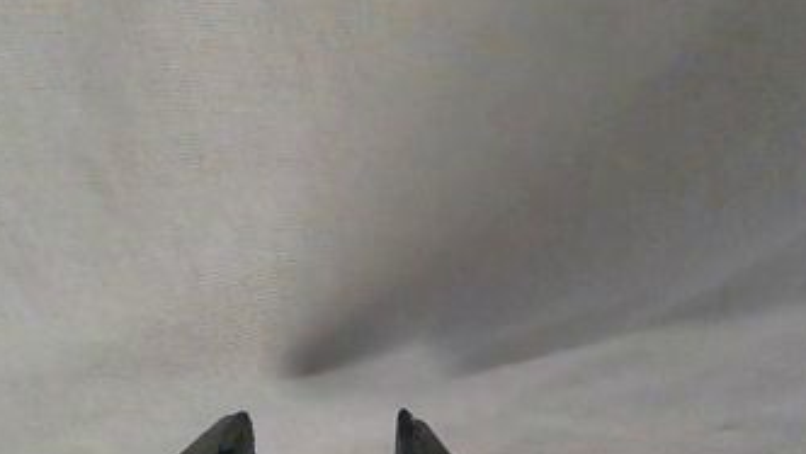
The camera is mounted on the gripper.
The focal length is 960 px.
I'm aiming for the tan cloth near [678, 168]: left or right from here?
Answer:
right
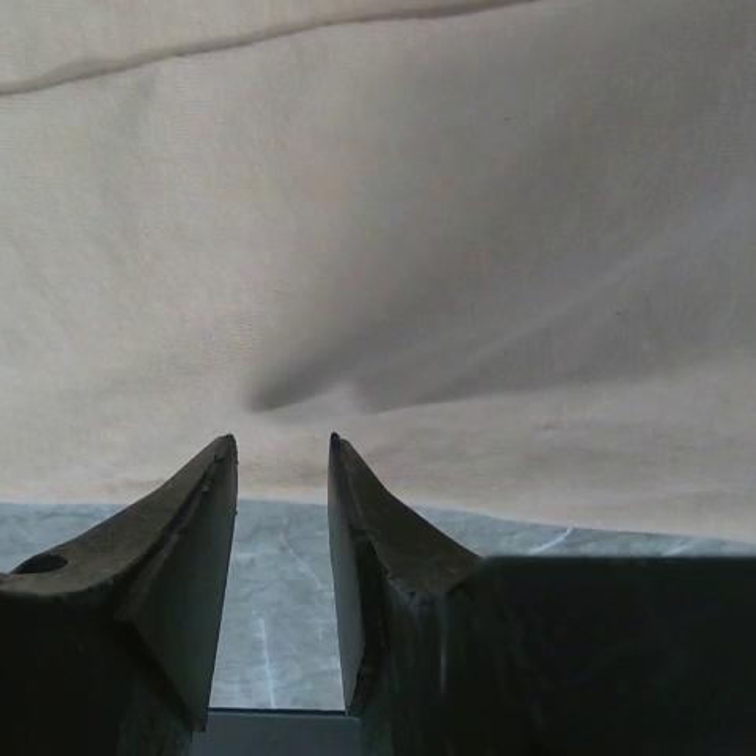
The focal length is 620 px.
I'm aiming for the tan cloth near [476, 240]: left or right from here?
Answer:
right
